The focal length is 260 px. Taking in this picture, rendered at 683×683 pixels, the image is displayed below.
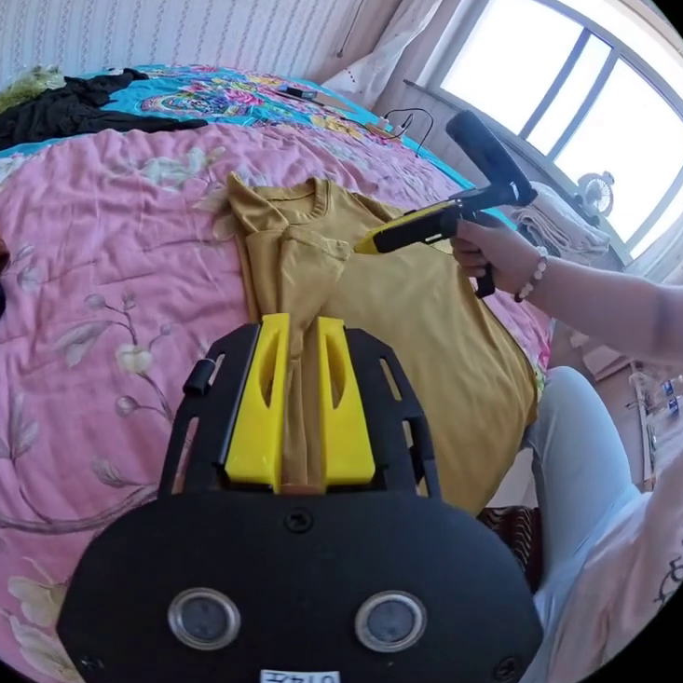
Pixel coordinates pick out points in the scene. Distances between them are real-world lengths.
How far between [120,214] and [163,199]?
70 mm

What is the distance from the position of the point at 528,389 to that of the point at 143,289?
63.9 cm

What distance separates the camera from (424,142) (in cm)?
170.5

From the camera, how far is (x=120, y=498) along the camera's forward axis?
129mm

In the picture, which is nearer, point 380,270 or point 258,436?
point 258,436

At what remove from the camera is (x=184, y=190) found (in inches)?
12.13

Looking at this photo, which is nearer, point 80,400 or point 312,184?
point 80,400

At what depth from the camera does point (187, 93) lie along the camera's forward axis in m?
0.546

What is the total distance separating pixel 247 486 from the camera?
6.1 centimetres

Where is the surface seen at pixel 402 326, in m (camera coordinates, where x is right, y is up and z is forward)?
(0.084, 0.019, 0.354)

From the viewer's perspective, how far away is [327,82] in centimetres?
135.5

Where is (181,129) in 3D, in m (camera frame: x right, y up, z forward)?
(-0.351, 0.475, 0.392)

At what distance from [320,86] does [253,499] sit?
2330mm

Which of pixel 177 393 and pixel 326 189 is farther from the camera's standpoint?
pixel 326 189

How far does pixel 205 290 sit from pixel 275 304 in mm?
79

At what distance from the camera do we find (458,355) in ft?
1.245

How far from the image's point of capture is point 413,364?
32.7cm

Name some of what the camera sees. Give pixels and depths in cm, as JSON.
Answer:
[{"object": "pink floral quilt", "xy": [91, 306], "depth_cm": 17.7}, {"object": "shirt", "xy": [408, 316], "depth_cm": 37.0}]
